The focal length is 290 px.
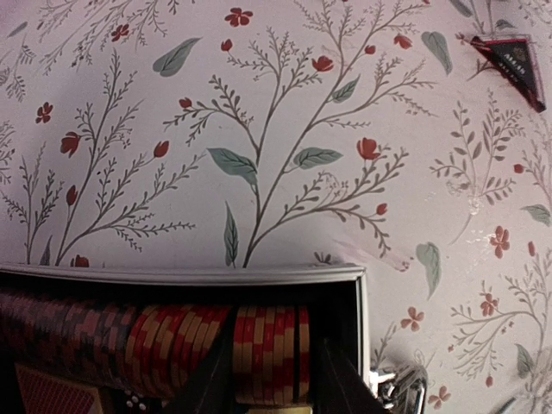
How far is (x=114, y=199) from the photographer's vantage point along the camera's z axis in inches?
5.50

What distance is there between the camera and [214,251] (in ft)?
0.44

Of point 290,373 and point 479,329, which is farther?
point 479,329

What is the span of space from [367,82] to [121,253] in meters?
0.16

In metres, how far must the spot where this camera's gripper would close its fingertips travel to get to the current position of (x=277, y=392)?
0.01

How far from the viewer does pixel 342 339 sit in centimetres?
9.7

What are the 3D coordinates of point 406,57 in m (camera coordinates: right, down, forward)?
(0.078, -0.086, 0.146)

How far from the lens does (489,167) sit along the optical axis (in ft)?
0.45

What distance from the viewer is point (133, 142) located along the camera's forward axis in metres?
0.14

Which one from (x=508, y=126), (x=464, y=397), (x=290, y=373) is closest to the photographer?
(x=290, y=373)

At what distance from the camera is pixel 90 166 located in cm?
14.3

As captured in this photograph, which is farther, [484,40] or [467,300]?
[484,40]

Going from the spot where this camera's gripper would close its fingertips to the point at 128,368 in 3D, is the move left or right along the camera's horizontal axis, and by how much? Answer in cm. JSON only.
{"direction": "left", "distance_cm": 5.2}

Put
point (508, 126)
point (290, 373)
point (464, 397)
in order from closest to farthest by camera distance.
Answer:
point (290, 373) → point (464, 397) → point (508, 126)

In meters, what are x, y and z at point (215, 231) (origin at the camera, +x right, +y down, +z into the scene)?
(-0.028, 0.013, 0.136)

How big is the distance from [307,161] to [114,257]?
11.0cm

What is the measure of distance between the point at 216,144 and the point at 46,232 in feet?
0.38

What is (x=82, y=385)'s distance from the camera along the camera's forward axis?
3.96 inches

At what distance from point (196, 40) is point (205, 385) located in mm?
170

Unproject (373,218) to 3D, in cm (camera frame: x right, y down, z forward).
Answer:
(4.7, 0.7, 13.5)

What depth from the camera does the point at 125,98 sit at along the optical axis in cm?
14.8

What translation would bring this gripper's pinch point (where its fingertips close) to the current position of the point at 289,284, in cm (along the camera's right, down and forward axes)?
(0.5, -2.3, 0.8)

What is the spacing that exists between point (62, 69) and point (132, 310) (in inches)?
6.79

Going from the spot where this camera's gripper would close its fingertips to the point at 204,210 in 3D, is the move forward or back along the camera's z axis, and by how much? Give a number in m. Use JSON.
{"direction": "forward", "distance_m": 0.044}

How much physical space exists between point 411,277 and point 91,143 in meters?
0.19

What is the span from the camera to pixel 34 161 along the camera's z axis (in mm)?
145

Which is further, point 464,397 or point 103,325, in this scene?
point 464,397
